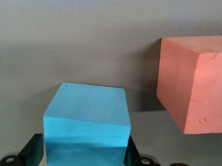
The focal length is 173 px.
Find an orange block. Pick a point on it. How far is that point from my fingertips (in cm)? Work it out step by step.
Where the fingertips would meet: pixel (82, 146), depth ≈ 16.4 cm
Orange block: pixel (198, 88), depth ≈ 10.6 cm
Ahead = object depth − fingertip depth = 10.6 − 16.4 = -5.8 cm
Right of the fingertips ≈ 7.6 cm
Down from the fingertips ≈ -5.8 cm
Distance = √(ahead² + right² + down²) = √((-5.8)² + 7.6² + (-5.8)²) = 11.2 cm
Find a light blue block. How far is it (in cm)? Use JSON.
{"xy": [87, 115], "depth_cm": 12.3}
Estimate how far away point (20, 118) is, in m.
0.189
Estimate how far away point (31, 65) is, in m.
0.162
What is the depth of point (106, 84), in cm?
17.0
